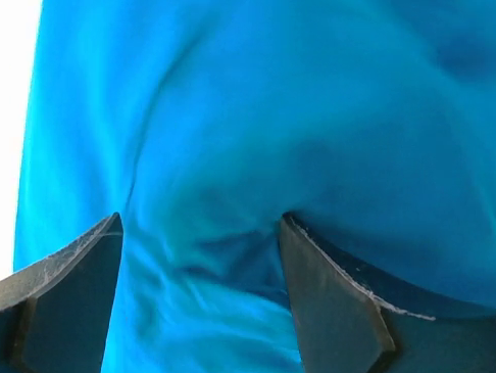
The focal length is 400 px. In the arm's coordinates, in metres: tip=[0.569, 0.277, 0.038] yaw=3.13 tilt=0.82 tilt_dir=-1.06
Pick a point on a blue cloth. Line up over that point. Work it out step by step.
Blue cloth: pixel (235, 75)
Spot straight below the gripper: (200, 226)
Error right in the picture ≈ 0.014 m
Error up in the picture ≈ 0.054 m
Picture right, in the arm's axes = (cos(yaw), sin(yaw)) = (cos(3.13), sin(3.13)) = (-1.000, 0.012)
Picture up, in the arm's axes = (-sin(yaw), cos(yaw)) = (-0.012, -1.000)
Move = error right × picture right + error up × picture up = 0.014 × (-1.000, 0.012) + 0.054 × (-0.012, -1.000) = (-0.015, -0.054) m
Goal = tip + move = (0.569, 0.277) + (-0.015, -0.054) = (0.554, 0.223) m
Length of the move = √((-0.015)² + (-0.054)²) = 0.056 m
Lined up before the move (within 0.02 m)? 0.056 ≥ 0.02, so no
